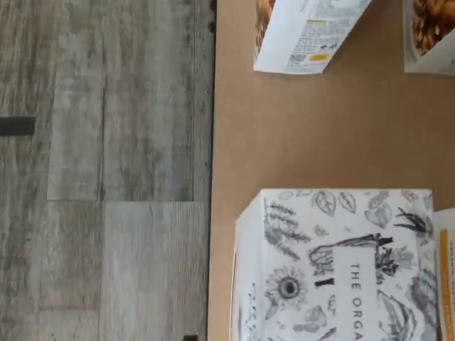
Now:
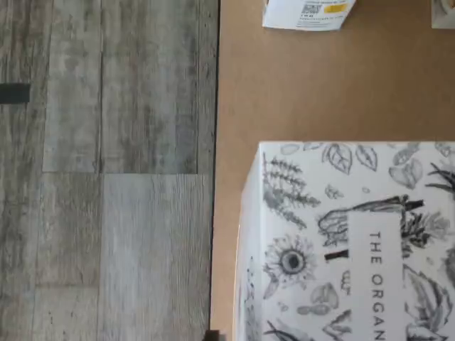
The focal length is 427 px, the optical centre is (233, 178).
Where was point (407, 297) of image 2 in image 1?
[381, 316]
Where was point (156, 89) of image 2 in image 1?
[155, 122]
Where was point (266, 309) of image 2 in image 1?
[267, 328]
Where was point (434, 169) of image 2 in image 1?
[401, 212]
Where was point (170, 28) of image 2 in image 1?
[167, 66]
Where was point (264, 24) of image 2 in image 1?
[255, 68]
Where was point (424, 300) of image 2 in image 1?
[394, 318]
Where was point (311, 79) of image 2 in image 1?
[297, 117]
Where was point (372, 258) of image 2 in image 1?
[353, 284]
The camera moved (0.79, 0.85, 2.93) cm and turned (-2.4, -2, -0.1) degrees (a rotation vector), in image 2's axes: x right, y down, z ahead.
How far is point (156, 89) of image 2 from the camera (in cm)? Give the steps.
Same point in image 1: (155, 122)
Lens distortion: small
With the camera's turn undone = (155, 122) rotated by (2.4, 2, 0.1) degrees = (170, 104)
Shift in y = 104 - 89 = 15 px
Pixels from centre = 104 - 178 = -74 px
Depth = (focal length * move down - pixels from centre * move ahead) / shift = (427 * 0.85 - (-74) * 2.93) / 15 = (362.95 - (-216.82)) / 15 = 579.77 / 15 = 38.7 cm
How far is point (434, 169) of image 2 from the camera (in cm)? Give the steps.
Same point in image 1: (401, 212)
Lens distortion: small
With the camera's turn undone = (401, 212) rotated by (2.4, 2, 0.1) degrees = (418, 195)
Shift in y = 195 - 169 = 26 px
Pixels from centre = 195 - 178 = 17 px
Depth = (focal length * move down - pixels from centre * move ahead) / shift = (427 * 0.85 - 17 * 2.93) / 26 = (362.95 - 49.81) / 26 = 313.14 / 26 = 12.0 cm
